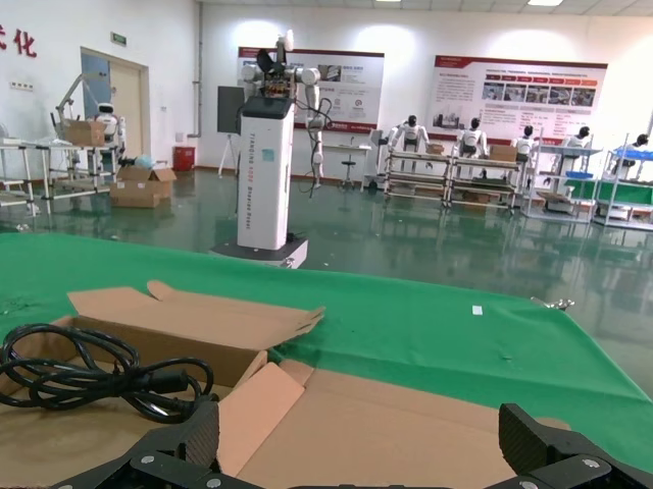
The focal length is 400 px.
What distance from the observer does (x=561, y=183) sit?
5.43m

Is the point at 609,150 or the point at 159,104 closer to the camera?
the point at 609,150

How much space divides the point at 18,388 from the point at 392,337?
44.9 centimetres

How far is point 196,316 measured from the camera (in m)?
0.58

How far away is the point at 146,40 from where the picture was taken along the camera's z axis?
5.94 metres

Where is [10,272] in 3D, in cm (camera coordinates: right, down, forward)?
(-57.6, 4.7, 71.6)

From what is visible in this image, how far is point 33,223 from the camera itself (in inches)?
147.89

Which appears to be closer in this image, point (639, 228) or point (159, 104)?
point (639, 228)

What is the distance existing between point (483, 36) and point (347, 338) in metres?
6.62

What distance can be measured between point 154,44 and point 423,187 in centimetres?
467.8

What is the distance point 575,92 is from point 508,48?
1172 millimetres

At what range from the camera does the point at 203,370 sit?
416mm

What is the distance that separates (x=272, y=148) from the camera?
247.4cm

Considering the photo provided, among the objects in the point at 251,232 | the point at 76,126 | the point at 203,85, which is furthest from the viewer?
the point at 203,85

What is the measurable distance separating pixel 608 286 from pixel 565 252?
36.56 inches

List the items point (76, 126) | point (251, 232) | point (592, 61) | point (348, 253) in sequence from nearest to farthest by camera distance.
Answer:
1. point (251, 232)
2. point (348, 253)
3. point (76, 126)
4. point (592, 61)

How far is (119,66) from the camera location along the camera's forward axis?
223.96 inches

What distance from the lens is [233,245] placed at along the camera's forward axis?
8.865 feet

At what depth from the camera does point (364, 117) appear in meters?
6.39

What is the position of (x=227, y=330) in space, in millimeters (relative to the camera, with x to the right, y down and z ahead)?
(-133, 109, 521)

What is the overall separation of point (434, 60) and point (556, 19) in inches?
69.07

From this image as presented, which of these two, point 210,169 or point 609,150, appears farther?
point 210,169

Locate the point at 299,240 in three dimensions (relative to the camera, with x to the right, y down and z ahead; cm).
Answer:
(-21.5, -4.4, 294.7)
